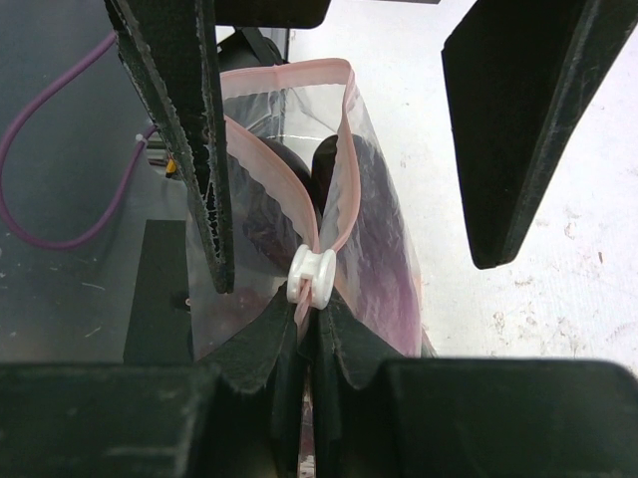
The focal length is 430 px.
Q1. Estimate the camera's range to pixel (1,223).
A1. 451 mm.

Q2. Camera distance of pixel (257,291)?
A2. 183 mm.

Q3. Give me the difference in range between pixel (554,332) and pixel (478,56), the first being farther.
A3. 304 mm.

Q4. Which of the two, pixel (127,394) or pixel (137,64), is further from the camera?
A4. Pixel (137,64).

